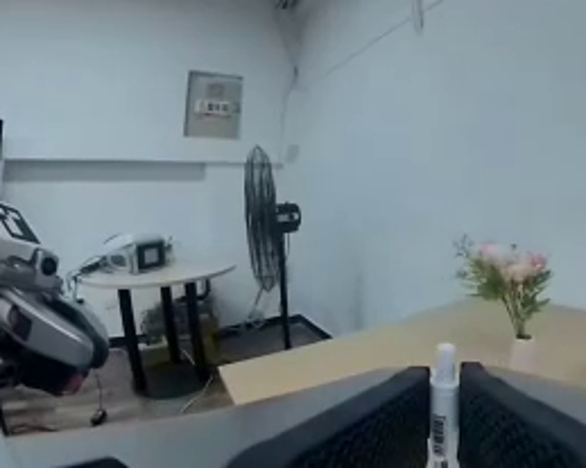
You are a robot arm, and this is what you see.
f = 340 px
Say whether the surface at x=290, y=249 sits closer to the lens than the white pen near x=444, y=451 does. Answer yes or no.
No.

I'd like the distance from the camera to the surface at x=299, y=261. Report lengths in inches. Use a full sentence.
Looking through the camera, the surface at x=299, y=261 is about 118.0 in away.

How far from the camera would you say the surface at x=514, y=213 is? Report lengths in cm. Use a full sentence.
The distance between the lens and the surface at x=514, y=213 is 104.9 cm.

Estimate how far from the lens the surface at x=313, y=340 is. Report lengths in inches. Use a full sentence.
The depth of the surface at x=313, y=340 is 106.5 in.

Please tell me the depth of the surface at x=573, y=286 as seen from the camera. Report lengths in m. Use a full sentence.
The surface at x=573, y=286 has a depth from the camera of 0.850 m.

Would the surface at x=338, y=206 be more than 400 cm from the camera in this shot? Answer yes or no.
No.

